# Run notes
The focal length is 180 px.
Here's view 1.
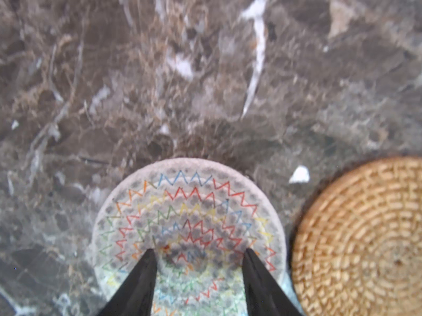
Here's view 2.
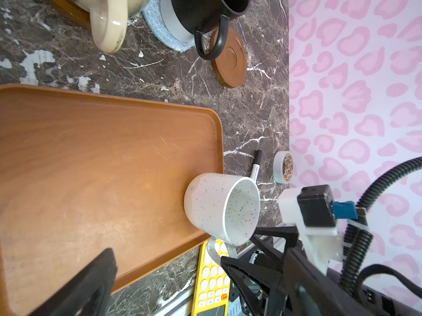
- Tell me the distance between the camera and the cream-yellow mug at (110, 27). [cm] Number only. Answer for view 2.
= 14.1
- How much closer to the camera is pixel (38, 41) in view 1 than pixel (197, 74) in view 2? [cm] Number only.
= 23.1
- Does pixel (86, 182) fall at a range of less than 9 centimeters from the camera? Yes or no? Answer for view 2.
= no
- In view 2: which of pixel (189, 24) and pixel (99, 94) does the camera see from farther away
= pixel (189, 24)
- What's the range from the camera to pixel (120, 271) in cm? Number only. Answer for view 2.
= 22.1
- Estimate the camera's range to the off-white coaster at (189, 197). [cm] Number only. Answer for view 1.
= 9.1
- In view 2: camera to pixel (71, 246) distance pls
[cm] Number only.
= 18.3
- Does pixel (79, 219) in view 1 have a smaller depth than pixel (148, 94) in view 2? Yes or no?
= yes
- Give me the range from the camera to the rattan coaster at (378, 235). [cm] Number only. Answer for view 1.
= 10.0
